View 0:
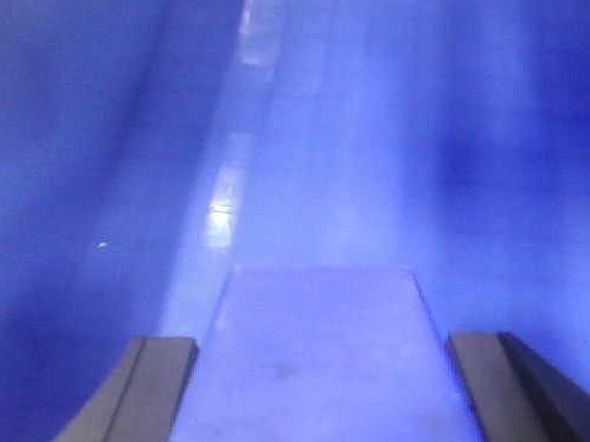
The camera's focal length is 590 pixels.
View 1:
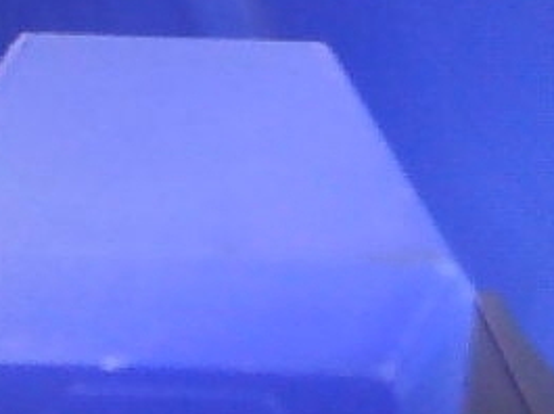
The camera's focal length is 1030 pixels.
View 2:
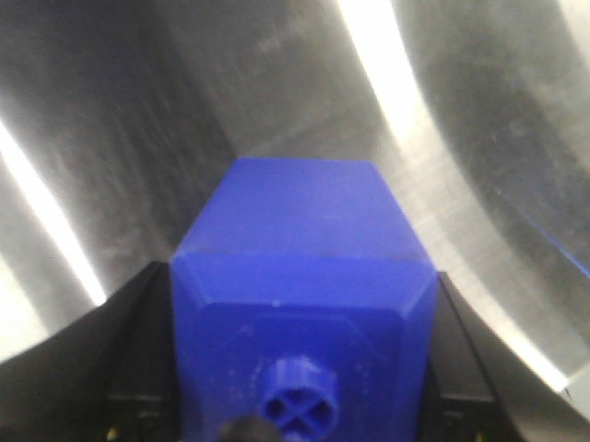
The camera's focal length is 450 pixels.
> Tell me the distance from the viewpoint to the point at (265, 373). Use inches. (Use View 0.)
3.5 in
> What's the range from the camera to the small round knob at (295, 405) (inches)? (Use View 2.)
3.0 in
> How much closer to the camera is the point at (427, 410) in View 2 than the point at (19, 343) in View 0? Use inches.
8.7 in
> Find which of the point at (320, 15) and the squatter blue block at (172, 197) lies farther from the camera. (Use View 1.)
The point at (320, 15)
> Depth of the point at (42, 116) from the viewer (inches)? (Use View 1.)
4.3 in
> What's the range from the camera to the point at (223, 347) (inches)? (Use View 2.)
3.0 in
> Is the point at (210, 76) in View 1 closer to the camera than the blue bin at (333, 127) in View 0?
Yes
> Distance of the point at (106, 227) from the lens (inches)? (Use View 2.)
9.1 in
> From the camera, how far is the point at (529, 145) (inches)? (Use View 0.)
14.7 in
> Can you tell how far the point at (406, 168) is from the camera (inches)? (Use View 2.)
9.3 in
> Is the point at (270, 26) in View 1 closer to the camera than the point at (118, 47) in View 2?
No
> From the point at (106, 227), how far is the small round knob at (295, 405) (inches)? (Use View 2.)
7.1 in
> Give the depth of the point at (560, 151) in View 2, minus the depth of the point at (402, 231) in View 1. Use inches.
5.9 in
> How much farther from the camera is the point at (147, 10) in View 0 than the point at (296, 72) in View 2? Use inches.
7.0 in
